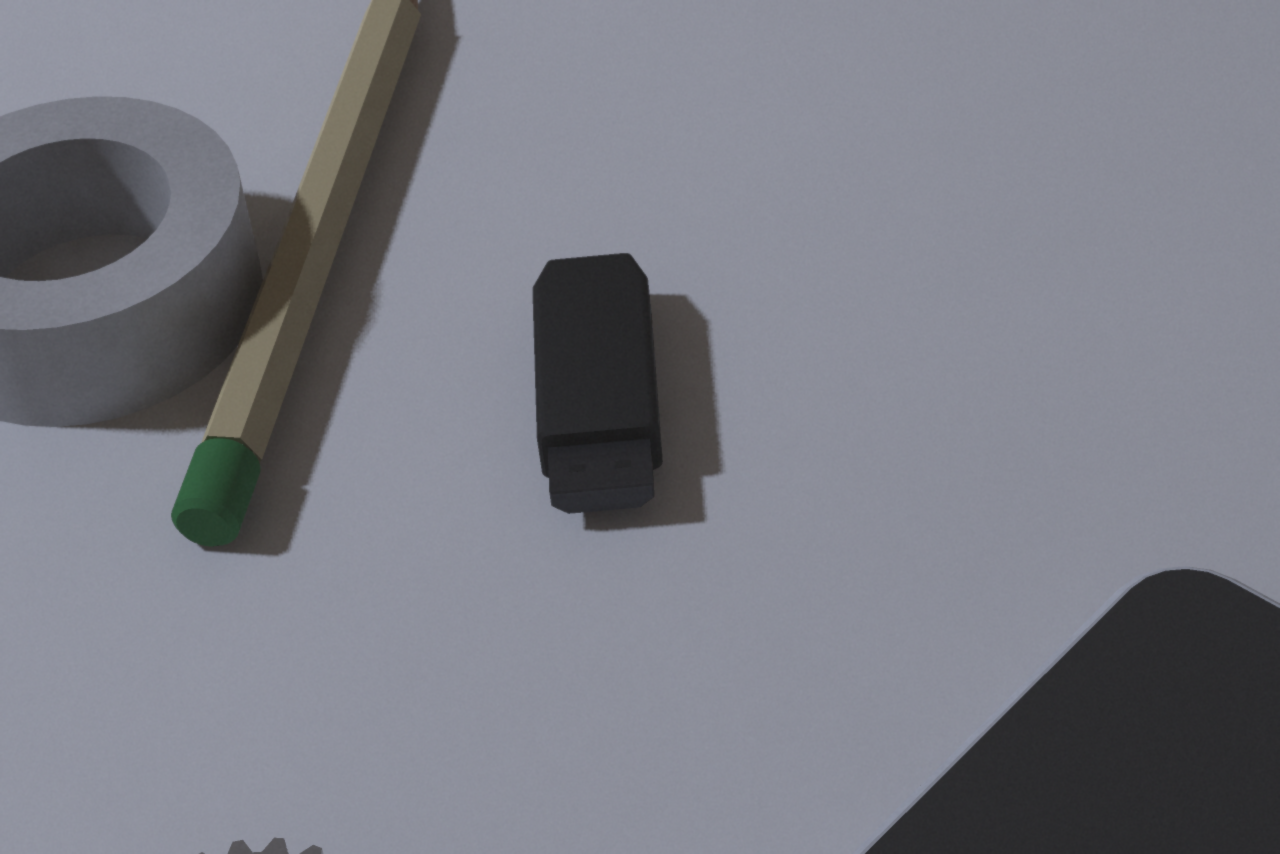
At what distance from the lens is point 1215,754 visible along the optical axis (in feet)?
1.093

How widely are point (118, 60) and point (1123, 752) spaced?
218mm

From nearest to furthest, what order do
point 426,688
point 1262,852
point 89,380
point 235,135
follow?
point 1262,852 → point 426,688 → point 89,380 → point 235,135

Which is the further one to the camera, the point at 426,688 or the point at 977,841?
the point at 426,688

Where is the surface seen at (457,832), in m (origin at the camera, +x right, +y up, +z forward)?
(-0.022, -0.050, 0.344)

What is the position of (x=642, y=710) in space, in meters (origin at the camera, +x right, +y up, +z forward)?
(0.000, -0.036, 0.356)

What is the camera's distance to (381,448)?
1.291ft

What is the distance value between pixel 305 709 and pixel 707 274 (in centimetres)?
9.6

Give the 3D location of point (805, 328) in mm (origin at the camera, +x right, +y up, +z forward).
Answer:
(24, 14, 404)

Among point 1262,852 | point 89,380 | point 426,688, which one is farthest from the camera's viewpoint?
point 89,380

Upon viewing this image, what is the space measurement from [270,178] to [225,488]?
7.7 centimetres

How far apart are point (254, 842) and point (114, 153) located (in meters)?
0.122

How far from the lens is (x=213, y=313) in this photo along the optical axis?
1.321 ft

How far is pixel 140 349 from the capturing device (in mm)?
396

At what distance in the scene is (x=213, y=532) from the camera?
14.91 inches

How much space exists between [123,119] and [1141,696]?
0.179 meters

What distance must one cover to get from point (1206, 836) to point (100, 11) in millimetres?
247

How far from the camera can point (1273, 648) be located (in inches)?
13.54

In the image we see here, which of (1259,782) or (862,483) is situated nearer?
(1259,782)

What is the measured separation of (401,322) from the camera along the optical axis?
412 mm

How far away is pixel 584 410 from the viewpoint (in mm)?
382

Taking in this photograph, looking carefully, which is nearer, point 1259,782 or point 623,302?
point 1259,782

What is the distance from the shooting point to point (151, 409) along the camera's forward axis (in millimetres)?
403
